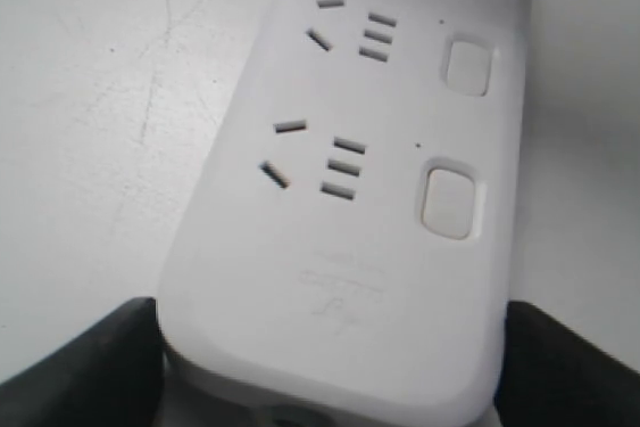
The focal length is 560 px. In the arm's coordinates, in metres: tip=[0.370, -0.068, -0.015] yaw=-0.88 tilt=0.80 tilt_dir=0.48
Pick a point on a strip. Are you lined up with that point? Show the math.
Strip: pixel (351, 244)
Going straight down, the gripper lands at: (334, 366)
Error right in the picture ≈ -0.002 m
Error up in the picture ≈ 0.018 m
Picture right, in the arm's axes = (cos(yaw), sin(yaw)) = (cos(-0.88), sin(-0.88)) = (0.637, -0.771)
Picture up, in the arm's axes = (-sin(yaw), cos(yaw)) = (0.771, 0.637)
Move = error right × picture right + error up × picture up = -0.002 × (0.637, -0.771) + 0.018 × (0.771, 0.637) = (0.013, 0.013) m
New position = tip + move = (0.370, -0.068) + (0.013, 0.013) = (0.383, -0.055) m
Distance to move = √(0.013² + 0.013²) = 0.018 m
Lined up (within 0.02 m)? 0.018 < 0.02, so yes
